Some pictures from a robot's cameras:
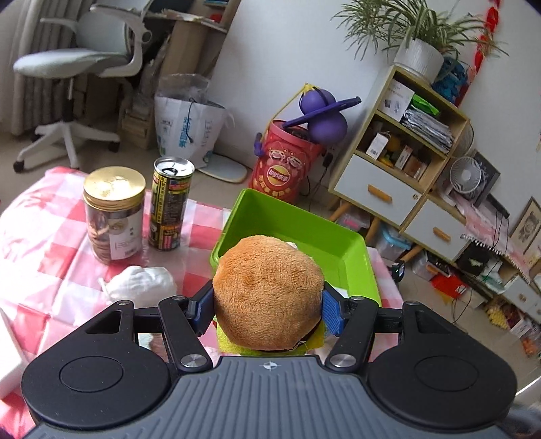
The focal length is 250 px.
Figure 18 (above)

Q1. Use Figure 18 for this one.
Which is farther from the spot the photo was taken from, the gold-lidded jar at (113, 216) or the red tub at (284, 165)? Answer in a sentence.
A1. Depth comparison of the gold-lidded jar at (113, 216) and the red tub at (284, 165): the farther is the red tub.

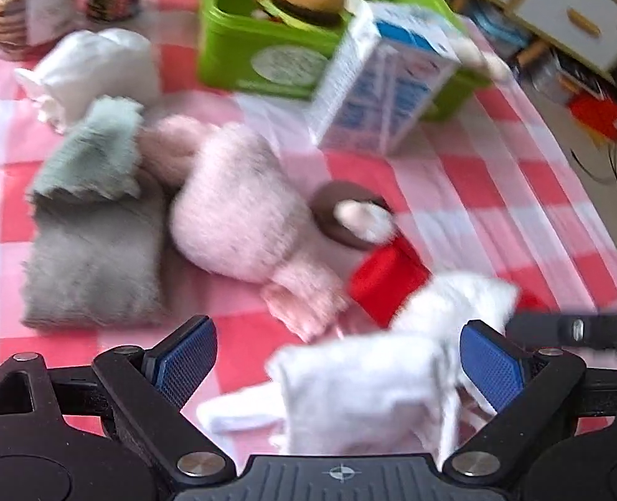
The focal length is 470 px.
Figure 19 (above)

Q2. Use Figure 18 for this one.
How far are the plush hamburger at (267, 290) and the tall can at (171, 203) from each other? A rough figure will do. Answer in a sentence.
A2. A straight line from the plush hamburger at (267, 290) to the tall can at (171, 203) would be 231 mm long.

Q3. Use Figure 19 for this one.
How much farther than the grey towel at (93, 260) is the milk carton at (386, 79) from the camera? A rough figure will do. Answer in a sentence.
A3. The front-to-back separation from the grey towel at (93, 260) back to the milk carton at (386, 79) is 71 mm.

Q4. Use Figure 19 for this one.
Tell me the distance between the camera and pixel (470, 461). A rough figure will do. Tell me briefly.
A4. In camera coordinates, pixel (470, 461) has a depth of 61 mm.

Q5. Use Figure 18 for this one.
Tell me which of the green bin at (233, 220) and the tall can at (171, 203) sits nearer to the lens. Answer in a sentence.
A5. In the comparison between the green bin at (233, 220) and the tall can at (171, 203), the closer to the camera is the tall can.

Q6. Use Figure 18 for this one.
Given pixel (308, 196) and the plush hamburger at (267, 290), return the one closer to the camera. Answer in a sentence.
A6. Looking at pixel (308, 196) and the plush hamburger at (267, 290), what sits nearer the lens is the plush hamburger at (267, 290).

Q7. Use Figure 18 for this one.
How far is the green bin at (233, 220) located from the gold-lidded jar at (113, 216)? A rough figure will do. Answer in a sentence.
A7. Between the green bin at (233, 220) and the gold-lidded jar at (113, 216), the distance is 173 mm.

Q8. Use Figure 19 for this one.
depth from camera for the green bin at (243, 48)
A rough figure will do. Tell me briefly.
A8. The depth of the green bin at (243, 48) is 294 mm.

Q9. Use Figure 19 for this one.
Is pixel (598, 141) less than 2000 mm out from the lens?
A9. yep

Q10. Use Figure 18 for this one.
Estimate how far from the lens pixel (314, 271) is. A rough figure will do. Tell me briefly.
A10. Pixel (314, 271) sits 127 mm from the camera.

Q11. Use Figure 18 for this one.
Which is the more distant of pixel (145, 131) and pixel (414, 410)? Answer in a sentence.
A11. Between pixel (145, 131) and pixel (414, 410), the one lying at greater depth is pixel (145, 131).

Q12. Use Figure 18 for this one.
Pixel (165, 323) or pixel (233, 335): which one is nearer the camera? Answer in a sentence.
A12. Of pixel (165, 323) and pixel (233, 335), the camera is closer to pixel (165, 323).

